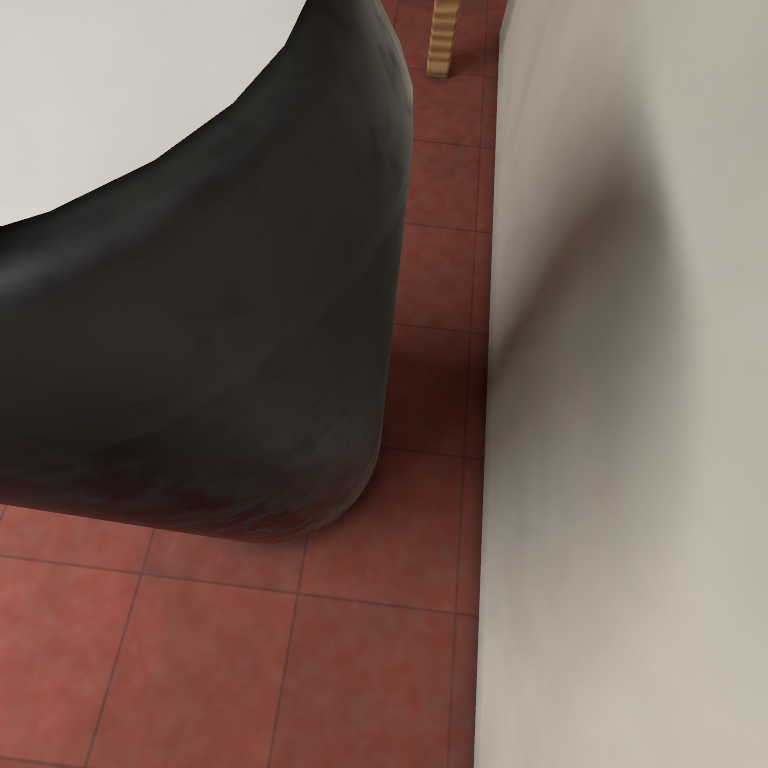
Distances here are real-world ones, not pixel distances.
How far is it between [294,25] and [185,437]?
9.12 inches

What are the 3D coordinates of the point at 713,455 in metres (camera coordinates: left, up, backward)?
(-0.255, -0.055, -0.351)

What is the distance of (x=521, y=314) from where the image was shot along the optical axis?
0.95 m

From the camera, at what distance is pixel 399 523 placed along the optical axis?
3.475 ft

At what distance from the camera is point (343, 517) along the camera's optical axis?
106.0 centimetres

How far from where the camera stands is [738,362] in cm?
33.7

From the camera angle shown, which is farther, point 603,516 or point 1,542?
point 1,542

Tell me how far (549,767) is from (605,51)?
979mm

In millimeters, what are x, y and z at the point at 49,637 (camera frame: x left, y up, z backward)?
(703, -533, -952)

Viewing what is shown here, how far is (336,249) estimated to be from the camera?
0.25m

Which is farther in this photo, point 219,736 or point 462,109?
point 462,109

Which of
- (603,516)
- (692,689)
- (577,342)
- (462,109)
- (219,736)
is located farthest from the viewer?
(462,109)

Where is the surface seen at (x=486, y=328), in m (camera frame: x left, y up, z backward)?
(-0.284, 0.154, -1.257)

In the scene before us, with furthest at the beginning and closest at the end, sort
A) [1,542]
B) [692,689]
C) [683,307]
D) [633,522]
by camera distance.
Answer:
1. [1,542]
2. [633,522]
3. [683,307]
4. [692,689]

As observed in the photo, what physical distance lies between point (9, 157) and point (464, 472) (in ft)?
3.39

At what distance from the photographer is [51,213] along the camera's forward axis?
0.19 meters

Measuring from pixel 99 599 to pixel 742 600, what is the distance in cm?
113.8

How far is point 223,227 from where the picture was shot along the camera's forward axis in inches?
8.04

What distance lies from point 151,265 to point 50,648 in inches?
44.62

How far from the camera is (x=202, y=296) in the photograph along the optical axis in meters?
0.21

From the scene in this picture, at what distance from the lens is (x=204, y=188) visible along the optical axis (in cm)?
19.7

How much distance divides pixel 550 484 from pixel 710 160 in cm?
44.5

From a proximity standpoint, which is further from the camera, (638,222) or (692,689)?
(638,222)
